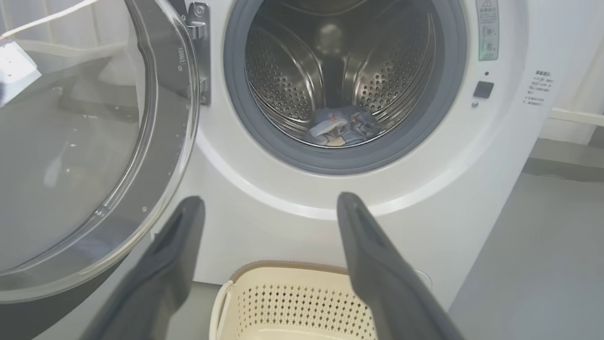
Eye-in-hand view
Question: Tell me the distance between the camera and the point at x=251, y=335. [centimeters]
Answer: 59.7 centimeters

Question: What's the range from the camera to the point at x=595, y=110 (centimeters)?
Answer: 136.7 centimeters

Question: Is the point at x=251, y=126 at a shallower depth than the point at x=109, y=145?
Answer: no

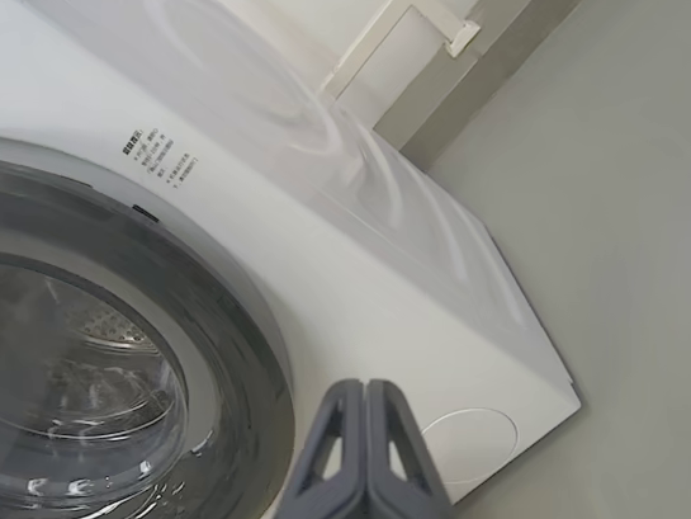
Question: Tell me the distance between the camera and the point at x=250, y=67. [centimeters]
Answer: 61.2 centimeters

Question: What's the range from the camera to the point at x=430, y=145 (centimeters)?
Answer: 117.3 centimeters

Question: Is the point at x=306, y=203 at a shallower depth than the point at x=488, y=187?
Answer: yes

